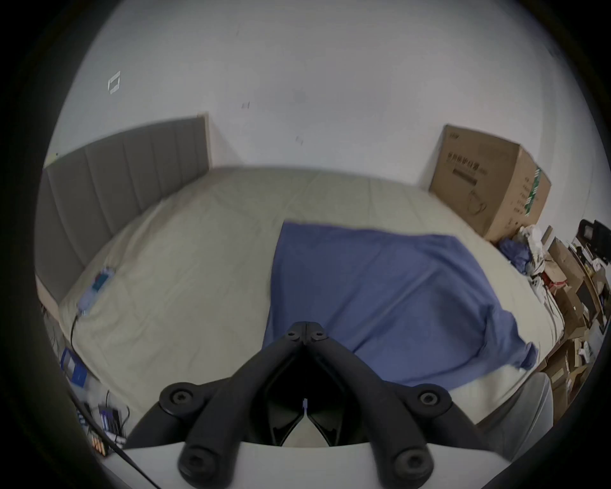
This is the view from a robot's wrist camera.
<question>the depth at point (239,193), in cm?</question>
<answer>65.3</answer>
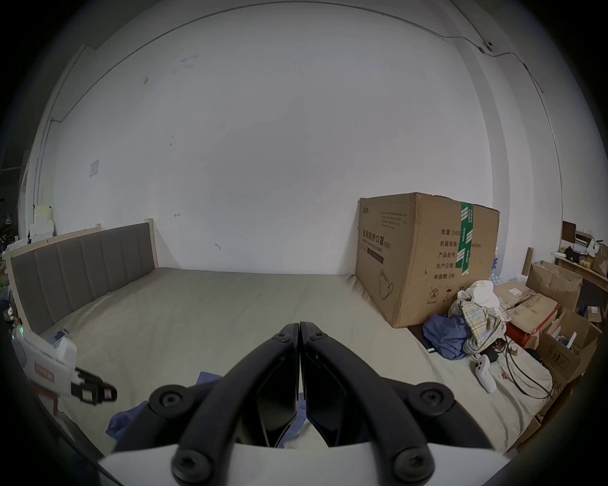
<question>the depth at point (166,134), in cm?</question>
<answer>97.5</answer>
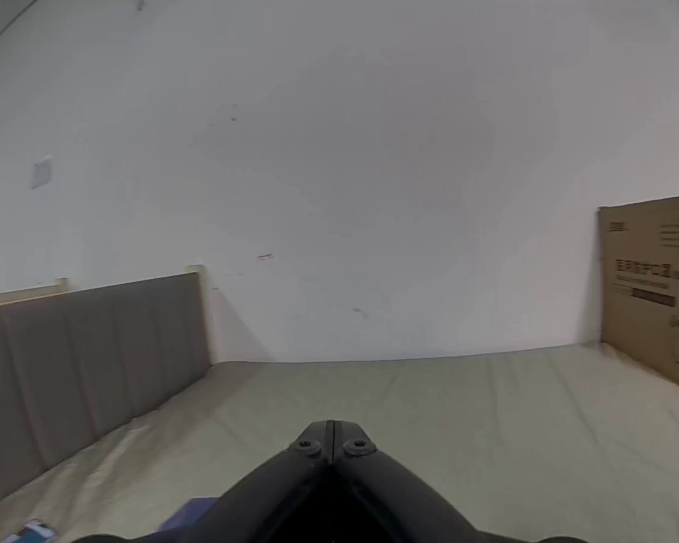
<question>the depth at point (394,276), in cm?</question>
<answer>114.9</answer>
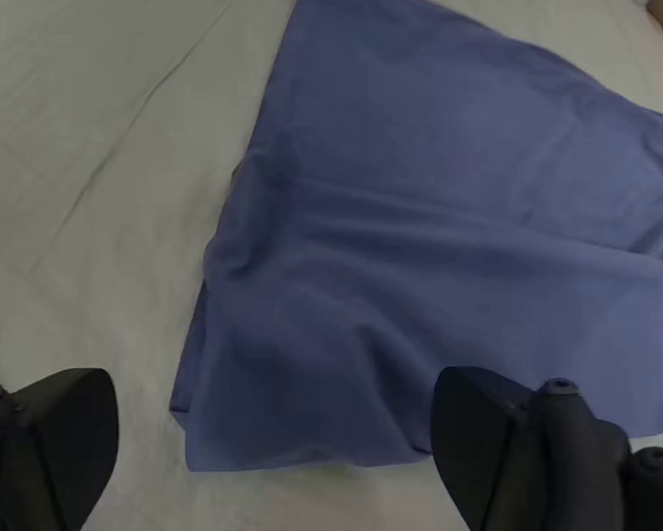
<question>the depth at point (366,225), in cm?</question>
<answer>20.4</answer>
